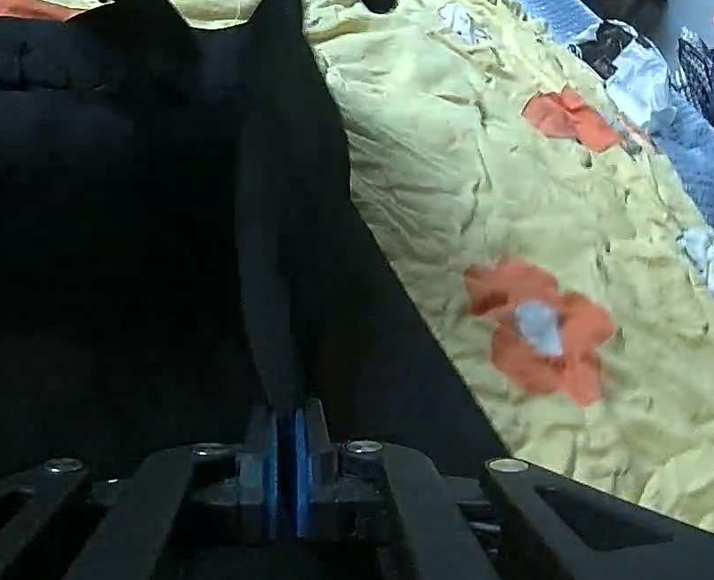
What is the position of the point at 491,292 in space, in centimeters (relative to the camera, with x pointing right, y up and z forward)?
(6.6, -0.1, 32.1)

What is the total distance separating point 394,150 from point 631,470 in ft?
0.69

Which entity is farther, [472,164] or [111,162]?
[472,164]

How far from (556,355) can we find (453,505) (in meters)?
0.25

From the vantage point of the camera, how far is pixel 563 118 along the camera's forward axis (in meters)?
0.57

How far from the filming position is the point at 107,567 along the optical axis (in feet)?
0.20

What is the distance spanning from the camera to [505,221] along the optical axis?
37.7 cm

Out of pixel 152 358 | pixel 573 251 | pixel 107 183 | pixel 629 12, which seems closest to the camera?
pixel 152 358

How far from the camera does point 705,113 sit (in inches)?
60.04

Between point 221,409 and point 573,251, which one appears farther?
point 573,251

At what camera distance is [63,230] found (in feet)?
0.68

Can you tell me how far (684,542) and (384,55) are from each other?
1.411 feet

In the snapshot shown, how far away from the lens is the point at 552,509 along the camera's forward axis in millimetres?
82

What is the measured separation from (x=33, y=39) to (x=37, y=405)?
0.19m

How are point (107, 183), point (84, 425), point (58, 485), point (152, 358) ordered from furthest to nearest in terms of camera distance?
point (107, 183) > point (152, 358) > point (84, 425) > point (58, 485)

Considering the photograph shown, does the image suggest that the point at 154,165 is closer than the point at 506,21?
Yes

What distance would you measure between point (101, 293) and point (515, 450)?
0.17 metres

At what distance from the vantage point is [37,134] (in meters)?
0.23

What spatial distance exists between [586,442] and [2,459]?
23.3cm

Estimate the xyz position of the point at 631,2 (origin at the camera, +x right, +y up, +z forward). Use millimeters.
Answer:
(1186, 1184, 2446)

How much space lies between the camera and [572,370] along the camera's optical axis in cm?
31.0

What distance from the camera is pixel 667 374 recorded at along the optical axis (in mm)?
354

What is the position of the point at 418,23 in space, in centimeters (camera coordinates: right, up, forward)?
(5.6, 22.6, 53.6)
